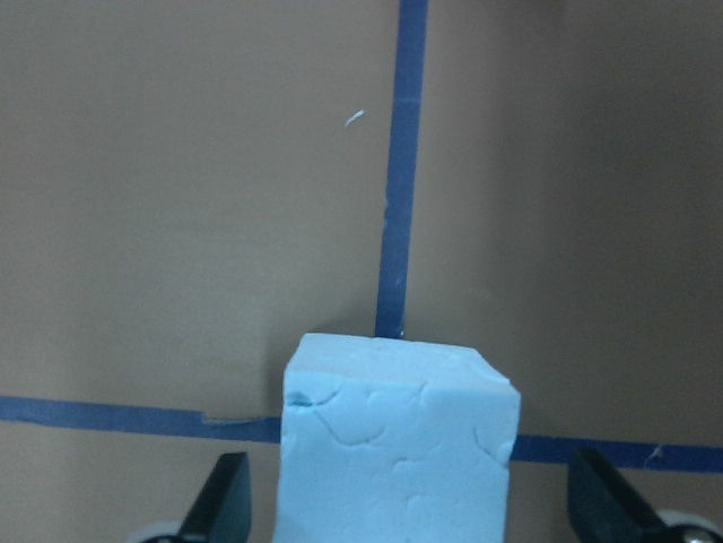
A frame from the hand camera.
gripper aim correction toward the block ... left: 0.3 cm, up: 2.2 cm
